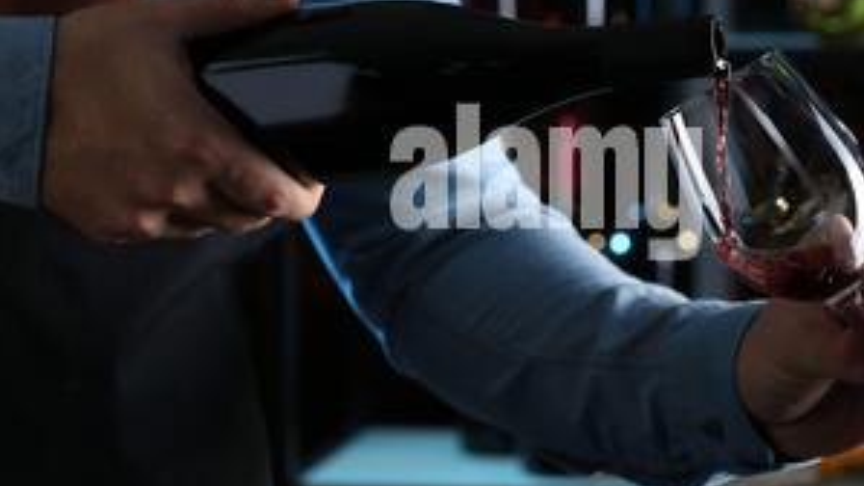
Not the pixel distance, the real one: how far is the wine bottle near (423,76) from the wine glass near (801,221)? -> 24 centimeters
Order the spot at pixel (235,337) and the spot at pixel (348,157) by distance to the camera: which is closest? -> The spot at pixel (348,157)
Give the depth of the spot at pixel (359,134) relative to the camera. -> 174 centimeters
